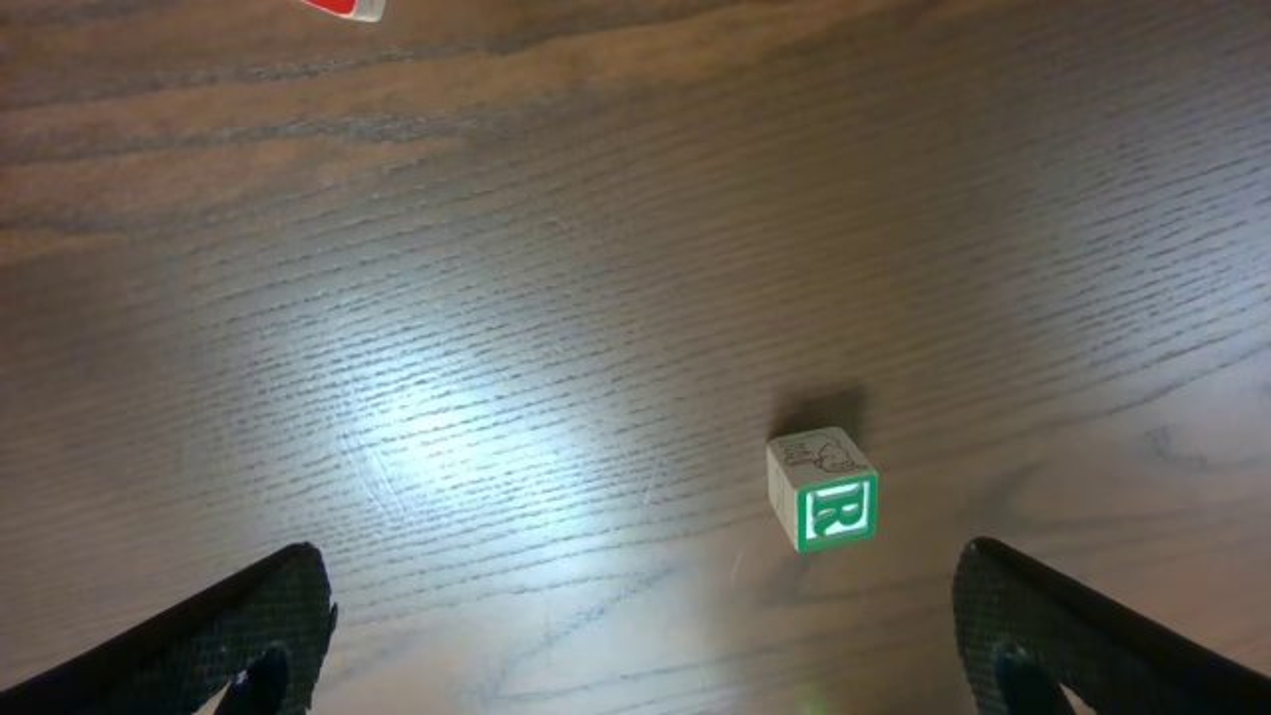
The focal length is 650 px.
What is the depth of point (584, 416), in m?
0.230
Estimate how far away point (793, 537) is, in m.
0.231
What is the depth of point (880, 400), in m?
0.245
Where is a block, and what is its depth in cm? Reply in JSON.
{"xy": [823, 477], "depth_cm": 22.3}
